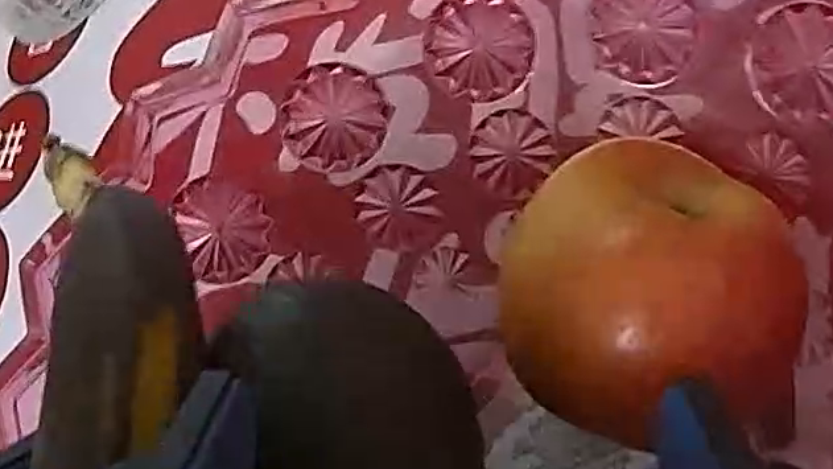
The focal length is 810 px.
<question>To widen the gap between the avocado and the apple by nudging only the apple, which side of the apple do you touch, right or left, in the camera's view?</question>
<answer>left</answer>
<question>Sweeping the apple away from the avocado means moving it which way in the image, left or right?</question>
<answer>right</answer>
